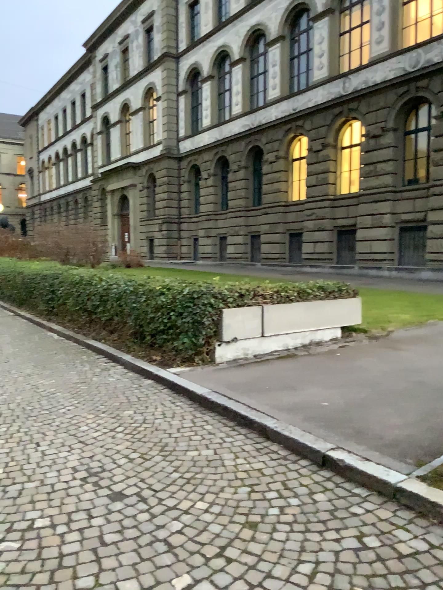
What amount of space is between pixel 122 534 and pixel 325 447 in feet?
5.22

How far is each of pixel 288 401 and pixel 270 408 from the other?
284mm

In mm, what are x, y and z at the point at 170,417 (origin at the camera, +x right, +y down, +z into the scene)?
(-463, 1197, 4535)

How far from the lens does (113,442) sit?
390 centimetres

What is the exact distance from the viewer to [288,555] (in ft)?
8.03

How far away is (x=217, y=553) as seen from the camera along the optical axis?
8.09 ft

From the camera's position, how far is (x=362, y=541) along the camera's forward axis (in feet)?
8.40

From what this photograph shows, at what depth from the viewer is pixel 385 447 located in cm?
350

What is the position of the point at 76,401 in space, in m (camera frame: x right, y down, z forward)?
(-1.46, 1.14, 4.93)

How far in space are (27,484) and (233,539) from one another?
4.84 feet

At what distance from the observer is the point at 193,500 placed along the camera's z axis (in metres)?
2.99

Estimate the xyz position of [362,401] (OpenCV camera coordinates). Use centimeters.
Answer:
(130, 103, 448)

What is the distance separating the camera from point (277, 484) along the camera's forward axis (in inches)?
126

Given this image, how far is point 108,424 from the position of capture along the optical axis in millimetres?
4309

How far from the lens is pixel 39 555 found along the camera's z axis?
2451 mm
